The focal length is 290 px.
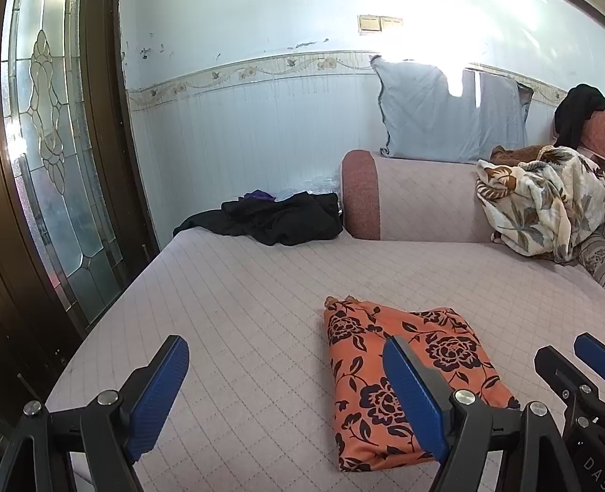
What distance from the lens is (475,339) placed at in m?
0.35

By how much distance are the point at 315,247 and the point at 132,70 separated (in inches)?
43.60

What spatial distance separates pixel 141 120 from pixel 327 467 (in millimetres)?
1360

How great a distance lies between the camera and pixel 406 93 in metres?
0.84

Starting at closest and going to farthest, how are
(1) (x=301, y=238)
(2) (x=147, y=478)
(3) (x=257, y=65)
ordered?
(2) (x=147, y=478) < (1) (x=301, y=238) < (3) (x=257, y=65)

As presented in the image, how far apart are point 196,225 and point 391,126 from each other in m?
0.75

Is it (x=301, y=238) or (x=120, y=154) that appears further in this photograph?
(x=120, y=154)

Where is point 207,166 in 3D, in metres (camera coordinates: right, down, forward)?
(-0.405, -0.345, 1.156)

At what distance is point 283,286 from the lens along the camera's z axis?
615 millimetres

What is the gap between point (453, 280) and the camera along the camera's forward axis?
609 mm

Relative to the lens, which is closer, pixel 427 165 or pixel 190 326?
pixel 190 326

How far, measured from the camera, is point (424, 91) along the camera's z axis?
2.710 ft

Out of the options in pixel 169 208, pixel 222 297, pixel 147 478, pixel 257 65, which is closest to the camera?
pixel 147 478

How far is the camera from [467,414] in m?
0.06

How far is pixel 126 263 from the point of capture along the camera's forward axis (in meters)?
1.02

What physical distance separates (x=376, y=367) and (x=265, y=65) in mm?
1070

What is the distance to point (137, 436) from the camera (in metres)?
0.06

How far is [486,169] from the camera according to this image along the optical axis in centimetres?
75.0

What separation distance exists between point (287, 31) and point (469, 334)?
1117mm

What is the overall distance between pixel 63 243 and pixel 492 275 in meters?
1.27

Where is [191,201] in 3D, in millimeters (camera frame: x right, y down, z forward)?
(-507, -209, 1240)

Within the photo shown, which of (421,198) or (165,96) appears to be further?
(165,96)

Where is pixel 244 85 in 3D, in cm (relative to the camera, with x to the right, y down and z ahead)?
(-21.7, -63.2, 98.6)
